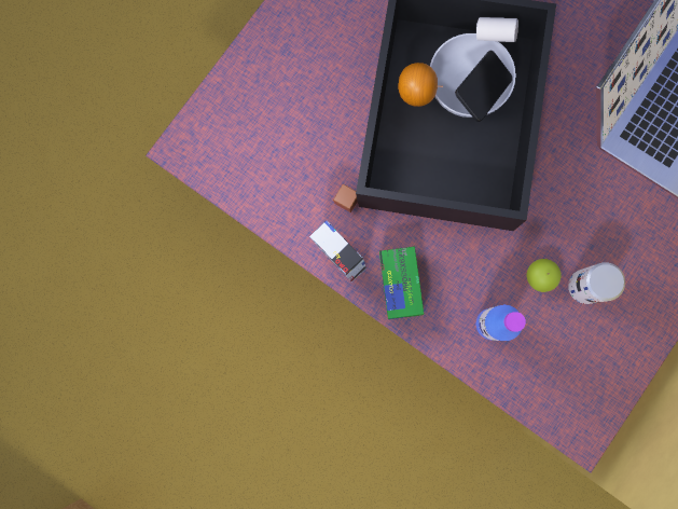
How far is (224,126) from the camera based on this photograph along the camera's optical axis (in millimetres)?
1293

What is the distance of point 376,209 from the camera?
1.249m

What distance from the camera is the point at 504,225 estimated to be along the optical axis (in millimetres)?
1187

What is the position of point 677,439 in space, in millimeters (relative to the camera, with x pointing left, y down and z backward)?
(-551, 301, -1026)

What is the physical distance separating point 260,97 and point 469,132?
41.7cm

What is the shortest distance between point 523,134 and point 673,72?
328mm

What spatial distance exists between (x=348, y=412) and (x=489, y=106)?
3.575ft

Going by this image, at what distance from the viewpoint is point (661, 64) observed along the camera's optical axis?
1.229 meters

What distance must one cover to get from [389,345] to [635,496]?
0.967m

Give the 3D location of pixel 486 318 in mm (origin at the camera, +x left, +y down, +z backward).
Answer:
(-249, 108, -1080)

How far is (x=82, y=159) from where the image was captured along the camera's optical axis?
207.9 centimetres

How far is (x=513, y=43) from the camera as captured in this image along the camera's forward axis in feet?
4.153

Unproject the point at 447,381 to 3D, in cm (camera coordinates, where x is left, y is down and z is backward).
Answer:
(-32.3, 37.6, -190.9)

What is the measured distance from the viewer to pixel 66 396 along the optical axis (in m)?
1.991

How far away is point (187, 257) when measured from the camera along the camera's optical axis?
6.611 feet

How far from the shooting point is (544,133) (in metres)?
1.242

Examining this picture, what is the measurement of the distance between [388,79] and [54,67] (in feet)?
4.383

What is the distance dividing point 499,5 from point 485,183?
0.324m
